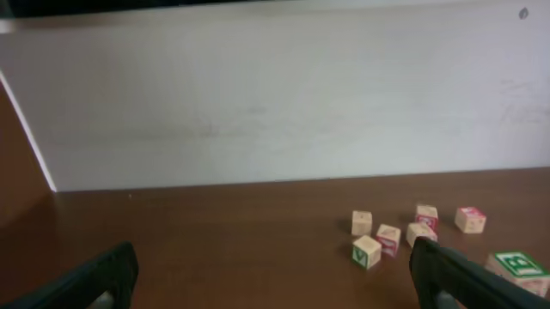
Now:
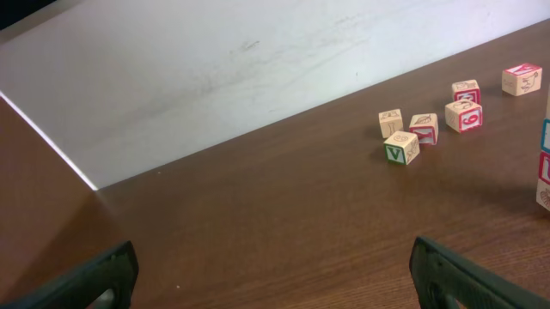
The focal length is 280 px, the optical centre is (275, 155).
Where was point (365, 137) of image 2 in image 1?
[336, 229]
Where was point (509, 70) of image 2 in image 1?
[462, 210]
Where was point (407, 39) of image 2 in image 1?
[389, 150]
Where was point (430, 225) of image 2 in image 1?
out of view
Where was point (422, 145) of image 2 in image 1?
[383, 254]
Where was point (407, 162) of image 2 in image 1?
[368, 267]
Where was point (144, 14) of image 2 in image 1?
[174, 54]
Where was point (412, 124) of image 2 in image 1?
[379, 233]
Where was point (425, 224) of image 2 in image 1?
out of view
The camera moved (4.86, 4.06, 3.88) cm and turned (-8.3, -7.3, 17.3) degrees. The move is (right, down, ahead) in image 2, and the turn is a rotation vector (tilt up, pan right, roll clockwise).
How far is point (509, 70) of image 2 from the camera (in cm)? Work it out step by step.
In image 1: (462, 210)
Lens distortion: small
Without the rotation = (462, 210) rotated by (8.3, 7.3, -17.3) degrees = (520, 104)
Disparity in y = 104 − 70 = 34 px
Pixels from centre = 104 − 155 = -51 px
Depth = (focal length × move down − pixels from centre × move ahead) ÷ disparity = (280 × 4.06 − (-51) × 3.88) ÷ 34 = (1136.8 − (-197.88)) ÷ 34 = 1334.68 ÷ 34 = 39.3 cm
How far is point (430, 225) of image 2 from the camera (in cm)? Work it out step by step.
In image 1: out of view, so can't triangulate
Depth ≈ 27.4 cm
